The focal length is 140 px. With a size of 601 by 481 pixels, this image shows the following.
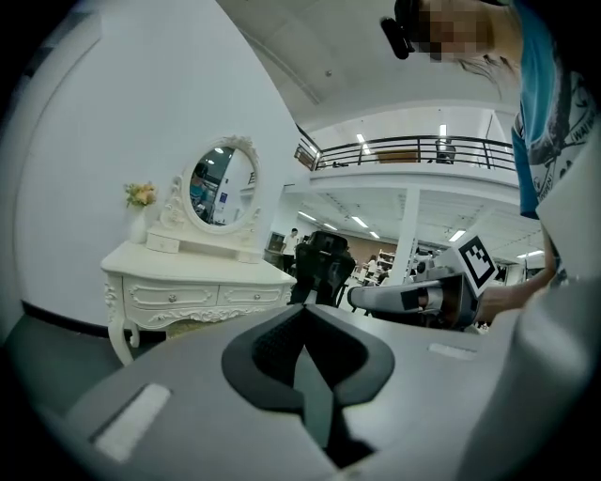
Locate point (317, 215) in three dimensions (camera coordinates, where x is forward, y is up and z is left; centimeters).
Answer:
(500.9, 81.0, -55.5)

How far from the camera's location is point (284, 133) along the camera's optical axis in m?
1.075

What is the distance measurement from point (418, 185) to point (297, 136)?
2.057 m

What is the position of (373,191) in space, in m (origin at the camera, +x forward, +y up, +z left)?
(2.656, 0.965, -1.453)

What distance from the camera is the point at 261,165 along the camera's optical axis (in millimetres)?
988

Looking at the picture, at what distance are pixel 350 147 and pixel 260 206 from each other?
126.38 inches

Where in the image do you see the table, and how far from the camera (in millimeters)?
[188,283], 457 millimeters

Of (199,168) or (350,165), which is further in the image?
(350,165)

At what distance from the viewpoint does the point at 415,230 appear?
1.861 m

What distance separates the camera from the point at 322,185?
322.7 cm

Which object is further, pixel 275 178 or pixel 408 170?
pixel 408 170

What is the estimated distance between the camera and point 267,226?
1.146 metres

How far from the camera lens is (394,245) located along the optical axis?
14.689ft

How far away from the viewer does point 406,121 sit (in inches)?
112.10

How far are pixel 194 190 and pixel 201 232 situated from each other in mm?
266

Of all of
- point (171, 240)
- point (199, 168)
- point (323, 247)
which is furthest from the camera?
point (323, 247)

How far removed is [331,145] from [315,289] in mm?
5124

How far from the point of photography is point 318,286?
116.4 cm
